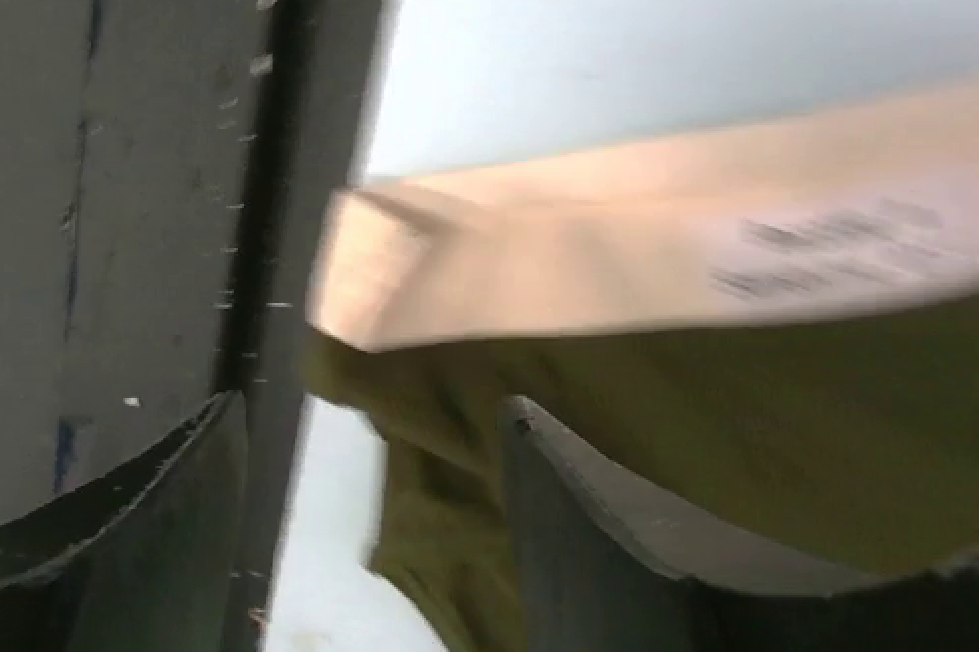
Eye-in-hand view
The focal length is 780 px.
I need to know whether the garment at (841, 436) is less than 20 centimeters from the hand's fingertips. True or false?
True
